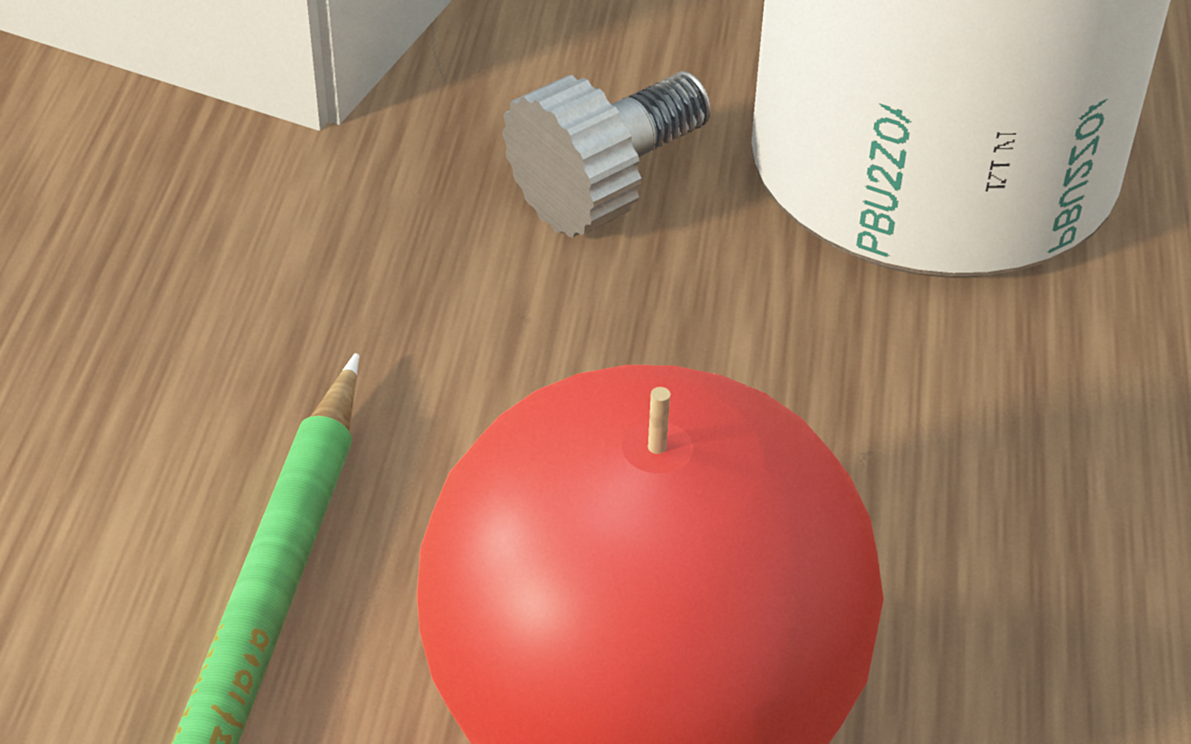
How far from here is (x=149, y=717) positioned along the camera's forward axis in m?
0.309

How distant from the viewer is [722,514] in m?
0.261

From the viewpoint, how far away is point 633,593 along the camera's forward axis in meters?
0.257

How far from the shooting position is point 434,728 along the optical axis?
309 millimetres

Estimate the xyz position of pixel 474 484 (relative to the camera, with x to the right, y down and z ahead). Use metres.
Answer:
(-0.017, 0.015, 0.274)

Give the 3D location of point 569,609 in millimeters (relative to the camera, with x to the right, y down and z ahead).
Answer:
(-3, 31, 258)

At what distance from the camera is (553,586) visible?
0.259 metres

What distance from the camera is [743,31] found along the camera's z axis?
439 mm

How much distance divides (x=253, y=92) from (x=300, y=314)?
6.4 centimetres

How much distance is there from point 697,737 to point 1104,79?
0.511 ft

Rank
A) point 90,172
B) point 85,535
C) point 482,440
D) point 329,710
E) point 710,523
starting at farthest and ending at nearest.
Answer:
point 90,172, point 85,535, point 329,710, point 482,440, point 710,523

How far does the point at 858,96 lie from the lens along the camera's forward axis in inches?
14.06

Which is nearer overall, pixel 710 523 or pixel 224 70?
pixel 710 523

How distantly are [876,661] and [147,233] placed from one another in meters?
0.166

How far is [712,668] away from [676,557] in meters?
0.015

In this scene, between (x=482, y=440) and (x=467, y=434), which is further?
(x=467, y=434)

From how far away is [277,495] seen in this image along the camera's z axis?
1.084 ft
